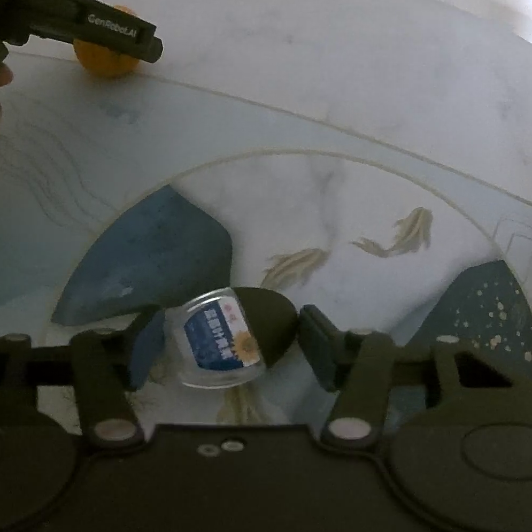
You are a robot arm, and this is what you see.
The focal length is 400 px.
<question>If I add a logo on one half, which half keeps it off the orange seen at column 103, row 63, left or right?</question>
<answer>right</answer>
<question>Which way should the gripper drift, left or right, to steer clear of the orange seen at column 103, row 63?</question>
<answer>right</answer>
